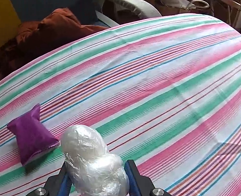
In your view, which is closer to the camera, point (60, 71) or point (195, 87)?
point (195, 87)

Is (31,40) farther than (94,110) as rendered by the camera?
Yes

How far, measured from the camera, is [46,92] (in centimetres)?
21.0

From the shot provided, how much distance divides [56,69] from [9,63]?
35.7 centimetres

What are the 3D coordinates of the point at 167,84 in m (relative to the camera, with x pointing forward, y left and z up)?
(0.210, -0.068, 0.020)

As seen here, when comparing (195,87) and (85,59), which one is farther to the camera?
(85,59)

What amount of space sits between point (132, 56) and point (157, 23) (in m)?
0.150

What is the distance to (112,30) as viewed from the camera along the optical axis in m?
0.301

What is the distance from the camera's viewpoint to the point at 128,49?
0.849 ft

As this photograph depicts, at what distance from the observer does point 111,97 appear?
20.0cm

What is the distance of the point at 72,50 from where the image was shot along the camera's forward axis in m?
0.264

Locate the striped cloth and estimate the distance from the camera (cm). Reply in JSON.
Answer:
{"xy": [175, 99], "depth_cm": 19.6}

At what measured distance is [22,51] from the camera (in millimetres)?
362

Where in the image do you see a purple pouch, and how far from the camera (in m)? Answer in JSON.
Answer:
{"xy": [32, 137], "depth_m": 0.147}

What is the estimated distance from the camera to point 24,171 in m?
0.141

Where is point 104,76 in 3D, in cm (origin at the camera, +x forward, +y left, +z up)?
(22.2, 2.3, 3.3)

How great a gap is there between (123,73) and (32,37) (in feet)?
0.861

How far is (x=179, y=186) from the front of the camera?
13.2 cm

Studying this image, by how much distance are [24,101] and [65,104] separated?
0.075m
